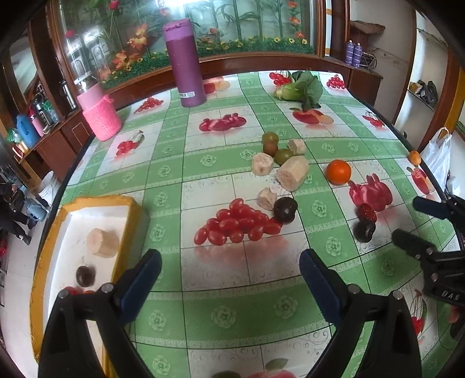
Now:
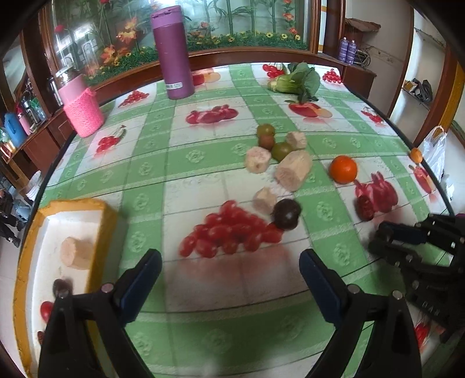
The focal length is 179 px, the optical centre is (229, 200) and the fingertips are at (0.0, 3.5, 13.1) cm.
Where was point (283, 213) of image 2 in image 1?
[281, 209]
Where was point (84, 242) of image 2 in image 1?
[110, 233]
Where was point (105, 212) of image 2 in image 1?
[131, 207]
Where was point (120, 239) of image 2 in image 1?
[142, 231]
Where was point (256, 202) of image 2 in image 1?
[260, 200]
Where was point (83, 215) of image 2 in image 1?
[109, 210]
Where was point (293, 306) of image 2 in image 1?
[290, 288]
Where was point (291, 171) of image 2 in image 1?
[288, 174]
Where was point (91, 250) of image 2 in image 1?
[118, 240]
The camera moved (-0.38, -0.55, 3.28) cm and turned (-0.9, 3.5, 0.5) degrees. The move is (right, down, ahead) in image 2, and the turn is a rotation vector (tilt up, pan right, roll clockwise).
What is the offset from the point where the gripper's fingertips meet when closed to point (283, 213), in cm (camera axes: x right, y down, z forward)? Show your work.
In image 1: (281, 209)
Lens distortion: small
Without the rotation = (281, 209) rotated by (0.9, -3.5, -0.5) degrees = (269, 206)
Parallax in x = 269 - 283 = -14 px
Pixels from centre = 269 - 229 = 40 px
Depth = (focal length · move right - pixels from centre · move ahead) / parallax = (179 · (-0.38) - 40 · 3.28) / (-14) = (-68.02 - 131.2) / (-14) = -199.22 / (-14) = 14.2 cm
Right of the camera = (x - centre x) · depth / focal length = (283 - 229) · 14.2 / 179 = 4.3 cm
Down from the camera = (y - centre y) · depth / focal length = (213 - 200) · 14.2 / 179 = 1.0 cm
Offset = (right, down, depth) - fingertips = (4.3, 1.0, 14.2) - (0.0, 3.5, 13.1) = (4.3, -2.5, 1.1) cm
Between the fingers? no
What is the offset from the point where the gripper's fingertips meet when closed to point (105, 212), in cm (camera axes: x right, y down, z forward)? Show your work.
In image 1: (131, 207)
Lens distortion: too large to triangulate
Estimated depth ≈ 13.0 cm
Right of the camera ≈ -11.0 cm
Down from the camera ≈ 1.1 cm
Offset = (right, down, depth) - fingertips = (-11.0, 1.1, 13.0) - (0.0, 3.5, 13.1) = (-11.0, -2.4, -0.1) cm
Between the fingers? no
